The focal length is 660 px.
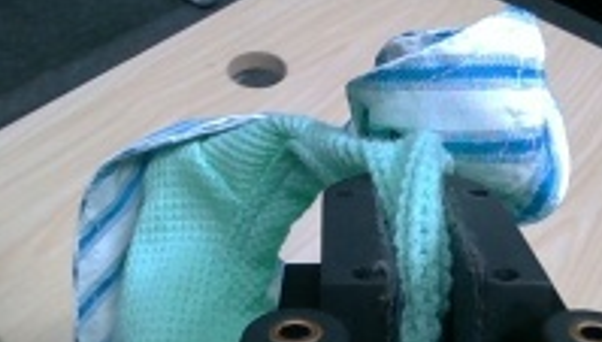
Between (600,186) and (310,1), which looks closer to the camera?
(600,186)

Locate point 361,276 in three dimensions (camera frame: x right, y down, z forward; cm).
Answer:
(0.7, 1.3, 7.9)

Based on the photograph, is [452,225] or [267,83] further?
[267,83]

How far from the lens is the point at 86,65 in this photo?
1.580 m

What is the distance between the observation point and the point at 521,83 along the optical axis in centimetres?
12.3

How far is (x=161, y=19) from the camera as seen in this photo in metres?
1.718

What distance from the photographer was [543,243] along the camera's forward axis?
17.41 inches

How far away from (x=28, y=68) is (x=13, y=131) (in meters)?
1.164

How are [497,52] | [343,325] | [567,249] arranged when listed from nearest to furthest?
1. [343,325]
2. [497,52]
3. [567,249]

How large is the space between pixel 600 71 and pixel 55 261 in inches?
18.73

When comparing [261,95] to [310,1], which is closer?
[261,95]

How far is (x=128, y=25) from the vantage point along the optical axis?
169.2 centimetres

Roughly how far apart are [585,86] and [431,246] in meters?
0.535

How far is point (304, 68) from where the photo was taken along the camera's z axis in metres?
0.565

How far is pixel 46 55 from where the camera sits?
5.242ft

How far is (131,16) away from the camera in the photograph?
5.640 feet

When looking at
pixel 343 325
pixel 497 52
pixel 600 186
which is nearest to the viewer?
pixel 343 325

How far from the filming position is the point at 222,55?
1.875ft

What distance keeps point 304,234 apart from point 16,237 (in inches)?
7.26

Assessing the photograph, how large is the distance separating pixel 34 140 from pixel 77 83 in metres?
1.099

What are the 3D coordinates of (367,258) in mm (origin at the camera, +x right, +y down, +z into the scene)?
(8, 11, 81)

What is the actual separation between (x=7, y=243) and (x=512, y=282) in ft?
1.357

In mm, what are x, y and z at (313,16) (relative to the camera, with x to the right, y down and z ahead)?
(12, -144, 617)
